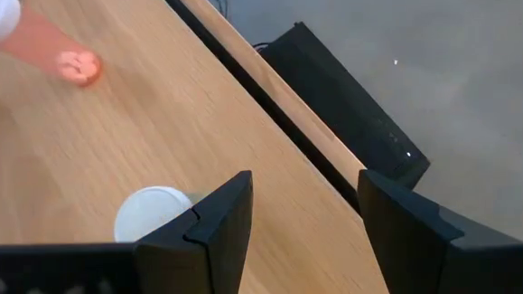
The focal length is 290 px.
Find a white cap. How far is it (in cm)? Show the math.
Location: (154, 204)
Edge pixels: (114, 228), (180, 191)
Size in the image = √((180 − 114)² + (228 − 191)²) = 76 px
Real size ≈ 2.5 cm
Distance = focal length × real size / size in the image = 290 × 2.5 / 76 = 9.5 cm
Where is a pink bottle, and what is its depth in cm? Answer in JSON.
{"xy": [24, 35], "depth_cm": 13.4}
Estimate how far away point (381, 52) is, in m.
1.193
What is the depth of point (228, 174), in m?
0.159
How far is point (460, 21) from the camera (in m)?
1.198
